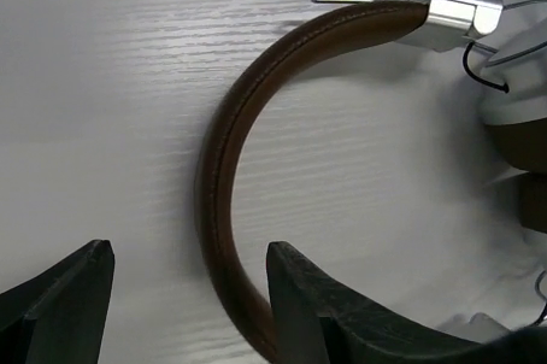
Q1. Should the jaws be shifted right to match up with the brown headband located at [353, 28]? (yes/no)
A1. Yes

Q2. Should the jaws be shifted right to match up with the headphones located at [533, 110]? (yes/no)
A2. Yes

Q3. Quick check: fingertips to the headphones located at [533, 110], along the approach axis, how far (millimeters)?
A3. About 46 mm

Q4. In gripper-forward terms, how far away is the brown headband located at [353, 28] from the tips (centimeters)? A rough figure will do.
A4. About 6 cm

